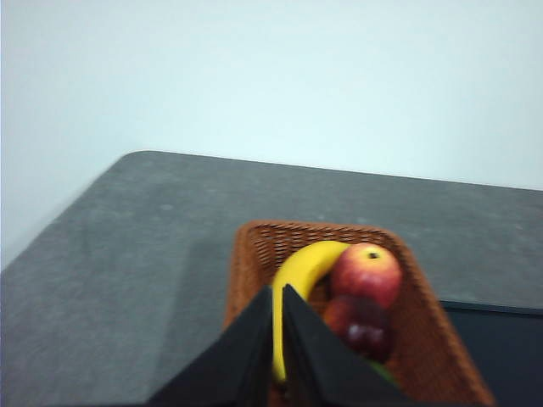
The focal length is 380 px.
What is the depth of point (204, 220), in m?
0.553
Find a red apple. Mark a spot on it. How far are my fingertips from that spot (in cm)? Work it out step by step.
Where the fingertips would meet: pixel (280, 296), depth ≈ 12.3 cm
Red apple: pixel (366, 270), depth ≈ 37.2 cm
Forward = object depth - fingertip depth = 37.2 - 12.3 = 24.9 cm
Right of the fingertips ≈ 8.5 cm
Down from the fingertips ≈ 3.5 cm
Straight-line distance = √(forward² + right² + down²) = √(24.9² + 8.5² + 3.5²) = 26.5 cm
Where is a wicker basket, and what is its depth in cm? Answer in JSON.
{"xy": [433, 368], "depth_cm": 32.1}
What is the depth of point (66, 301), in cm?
39.2
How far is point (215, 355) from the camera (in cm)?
8.1
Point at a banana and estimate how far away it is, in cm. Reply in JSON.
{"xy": [308, 264], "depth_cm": 40.2}
